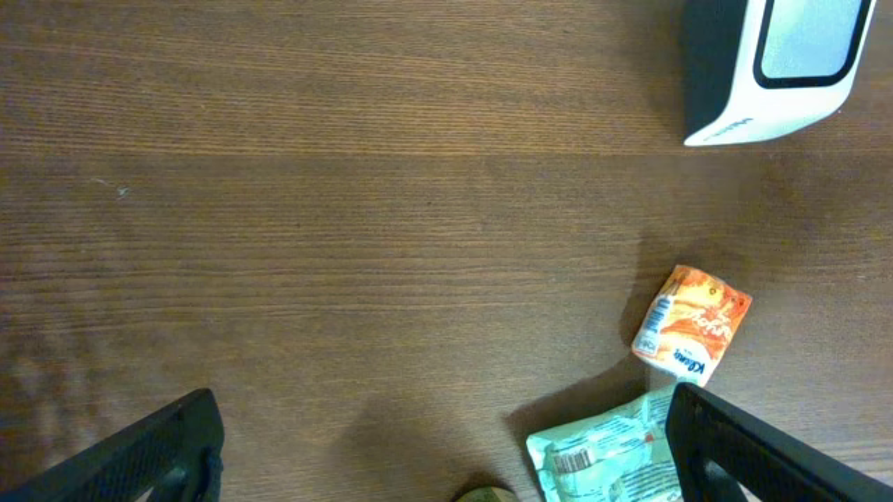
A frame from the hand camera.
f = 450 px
the orange packet physical width = 60 mm.
the orange packet distance from viewpoint = 317 mm.
